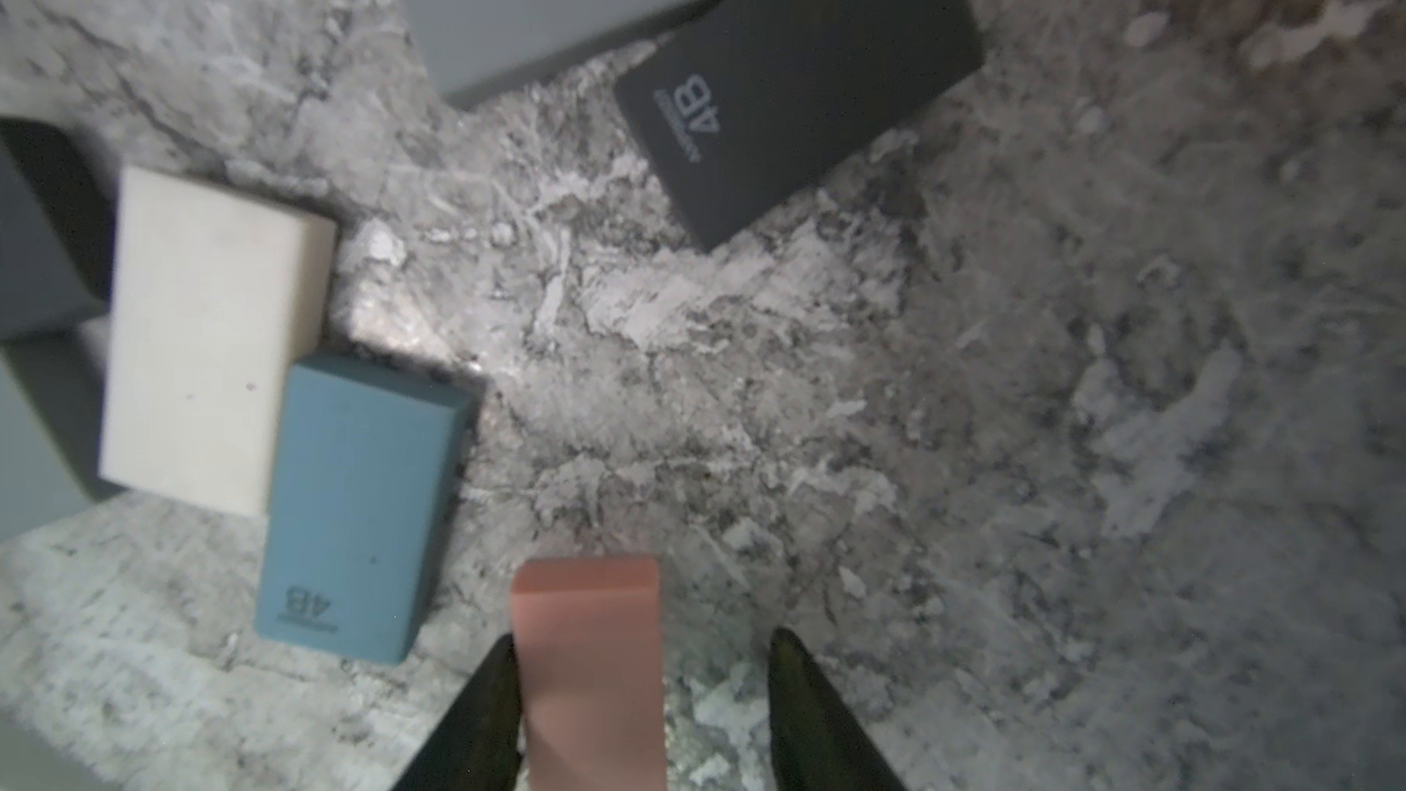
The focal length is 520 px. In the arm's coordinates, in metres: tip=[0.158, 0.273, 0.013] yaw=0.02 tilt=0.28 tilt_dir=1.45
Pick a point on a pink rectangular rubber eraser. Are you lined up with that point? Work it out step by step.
Pink rectangular rubber eraser: at (583, 605)
Spot straight below the gripper: (653, 668)
Error right in the picture ≈ -0.012 m
Error up in the picture ≈ 0.016 m
Picture right, in the arm's axes = (cos(yaw), sin(yaw)) = (cos(0.02), sin(0.02)) = (1.000, 0.020)
Picture up, in the arm's axes = (-sin(yaw), cos(yaw)) = (-0.020, 1.000)
Move = error right × picture right + error up × picture up = -0.012 × (1.000, 0.020) + 0.016 × (-0.020, 1.000) = (-0.012, 0.016) m
Goal = tip + move = (0.158, 0.273) + (-0.012, 0.016) = (0.146, 0.289) m
Distance to move = √((-0.012)² + 0.016²) = 0.02000 m
Lined up (within 0.02 m)? 0.02000 ≥ 0.02, so no
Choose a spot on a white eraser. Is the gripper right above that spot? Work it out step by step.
White eraser: at (218, 258)
Spot straight below the gripper: (653, 668)
Error right in the picture ≈ -0.063 m
Error up in the picture ≈ 0.068 m
Picture right, in the arm's axes = (cos(yaw), sin(yaw)) = (cos(0.02), sin(0.02)) = (1.000, 0.020)
Picture up, in the arm's axes = (-sin(yaw), cos(yaw)) = (-0.020, 1.000)
Move = error right × picture right + error up × picture up = -0.063 × (1.000, 0.020) + 0.068 × (-0.020, 1.000) = (-0.064, 0.067) m
Goal = tip + move = (0.158, 0.273) + (-0.064, 0.067) = (0.094, 0.340) m
Distance to move = √((-0.064)² + 0.067²) = 0.093 m
Lined up (within 0.02 m)? 0.093 ≥ 0.02, so no
